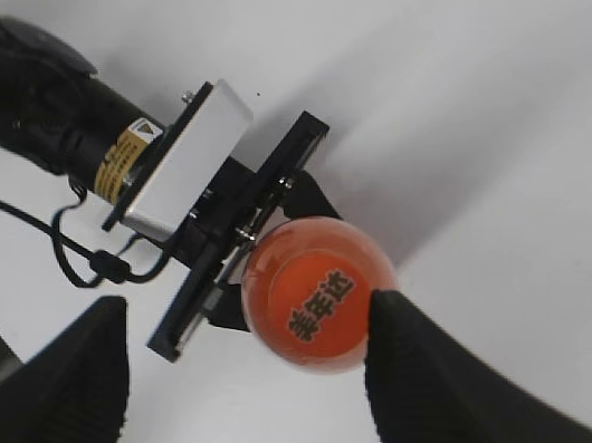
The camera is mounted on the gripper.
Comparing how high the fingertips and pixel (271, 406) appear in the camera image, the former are higher.
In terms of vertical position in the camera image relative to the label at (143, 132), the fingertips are further down.
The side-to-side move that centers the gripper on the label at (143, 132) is 6 centimetres to the left.
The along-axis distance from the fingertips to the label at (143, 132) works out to 19 centimetres.
